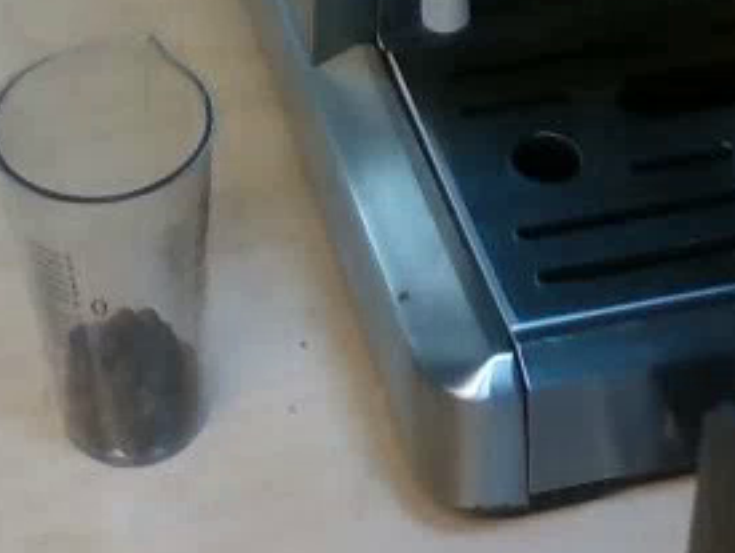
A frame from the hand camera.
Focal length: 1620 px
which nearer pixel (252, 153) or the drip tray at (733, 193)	The drip tray at (733, 193)
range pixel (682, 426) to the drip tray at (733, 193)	64 millimeters
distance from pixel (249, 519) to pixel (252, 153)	134 millimeters
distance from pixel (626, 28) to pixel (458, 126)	65 millimeters
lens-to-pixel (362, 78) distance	459 millimeters
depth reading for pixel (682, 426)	418 millimeters
